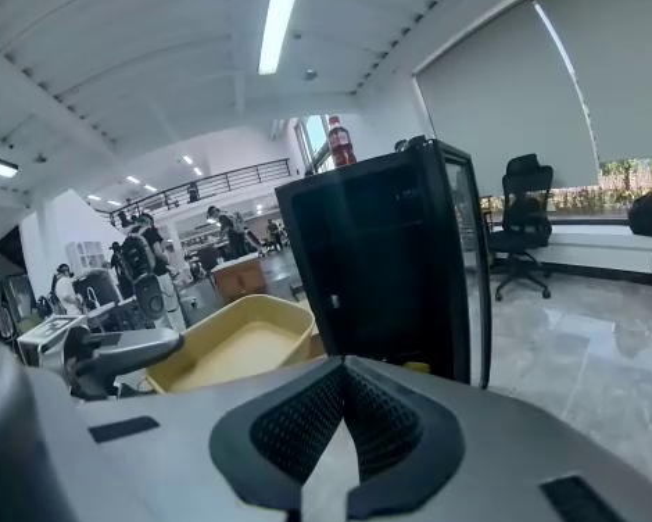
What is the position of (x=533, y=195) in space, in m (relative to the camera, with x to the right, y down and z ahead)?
(1.561, -0.506, 1.113)

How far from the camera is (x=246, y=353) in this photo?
0.21m

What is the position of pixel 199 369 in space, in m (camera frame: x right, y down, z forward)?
(-0.131, 0.110, 0.186)

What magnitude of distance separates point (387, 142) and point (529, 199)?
6.064ft

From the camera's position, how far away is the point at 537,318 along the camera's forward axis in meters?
0.83

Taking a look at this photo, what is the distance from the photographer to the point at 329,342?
55.0 centimetres

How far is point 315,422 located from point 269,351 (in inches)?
5.57

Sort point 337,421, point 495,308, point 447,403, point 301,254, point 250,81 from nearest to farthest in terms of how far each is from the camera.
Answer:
point 447,403, point 337,421, point 301,254, point 495,308, point 250,81

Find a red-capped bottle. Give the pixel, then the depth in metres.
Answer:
(340,140), 0.441 metres

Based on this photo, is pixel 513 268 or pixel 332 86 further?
pixel 332 86

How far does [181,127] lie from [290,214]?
2.83 metres

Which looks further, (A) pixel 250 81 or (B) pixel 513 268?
(A) pixel 250 81

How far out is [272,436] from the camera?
2.47 inches

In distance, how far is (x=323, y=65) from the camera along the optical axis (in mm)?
1852

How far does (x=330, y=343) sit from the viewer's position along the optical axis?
55.4 cm

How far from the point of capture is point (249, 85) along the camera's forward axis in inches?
73.67

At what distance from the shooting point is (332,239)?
0.51 meters

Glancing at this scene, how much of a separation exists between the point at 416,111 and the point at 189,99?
8.138 ft
